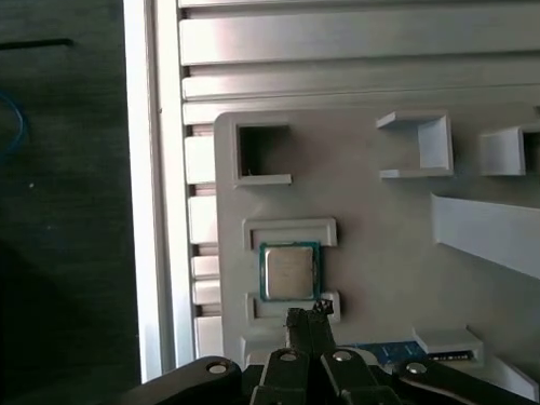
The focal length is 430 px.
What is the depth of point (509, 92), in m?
0.294
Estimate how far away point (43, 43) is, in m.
1.114
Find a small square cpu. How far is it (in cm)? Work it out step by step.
Location: (289, 265)
Edge pixels: (260, 271), (320, 271)
Span in pixels = 320 − 260 = 60 px
Actual span ≈ 3.7 cm
Distance = focal length × actual span ÷ span in pixels = 430 × 3.7 ÷ 60 = 26.5 cm
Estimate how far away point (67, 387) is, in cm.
110.2
